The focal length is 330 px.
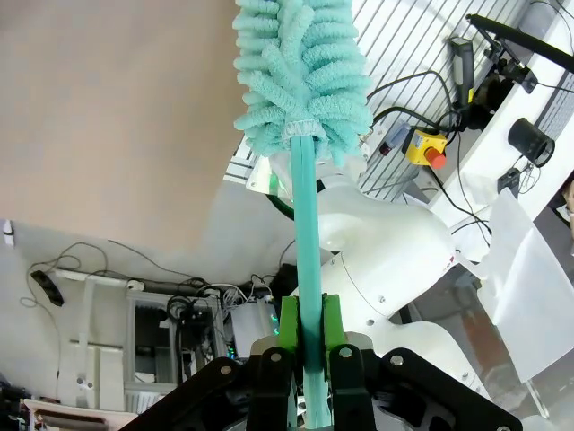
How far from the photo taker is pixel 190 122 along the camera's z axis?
425mm

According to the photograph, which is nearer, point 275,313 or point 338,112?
point 338,112

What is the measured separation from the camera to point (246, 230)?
1741 mm

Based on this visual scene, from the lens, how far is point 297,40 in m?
0.13

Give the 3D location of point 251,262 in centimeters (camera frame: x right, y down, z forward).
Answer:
(-23.1, 25.1, 193.3)

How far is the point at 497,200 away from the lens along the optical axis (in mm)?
633

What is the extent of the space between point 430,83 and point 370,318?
529 mm

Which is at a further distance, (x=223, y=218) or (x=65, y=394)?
(x=65, y=394)

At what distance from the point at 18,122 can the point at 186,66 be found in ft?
0.86

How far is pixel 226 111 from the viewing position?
1.409 ft

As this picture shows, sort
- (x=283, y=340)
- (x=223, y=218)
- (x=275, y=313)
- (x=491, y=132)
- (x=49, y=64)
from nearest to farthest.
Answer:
(x=283, y=340), (x=49, y=64), (x=491, y=132), (x=223, y=218), (x=275, y=313)

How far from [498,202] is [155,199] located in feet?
2.29

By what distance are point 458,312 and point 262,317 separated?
2000mm

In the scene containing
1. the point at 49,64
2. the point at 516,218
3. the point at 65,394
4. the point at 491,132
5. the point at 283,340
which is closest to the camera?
the point at 283,340

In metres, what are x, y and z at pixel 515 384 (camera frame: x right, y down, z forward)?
(1.921, 1.398, 2.043)

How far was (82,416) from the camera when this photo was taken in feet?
3.72

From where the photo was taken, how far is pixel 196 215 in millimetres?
543

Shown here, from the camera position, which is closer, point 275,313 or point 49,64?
point 49,64

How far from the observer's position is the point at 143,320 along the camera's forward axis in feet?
5.60

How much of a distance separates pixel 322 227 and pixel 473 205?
46.7cm

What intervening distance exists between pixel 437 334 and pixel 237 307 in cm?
185.1

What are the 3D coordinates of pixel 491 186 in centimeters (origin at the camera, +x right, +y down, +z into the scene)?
(52.6, -8.9, 73.3)

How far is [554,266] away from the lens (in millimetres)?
469
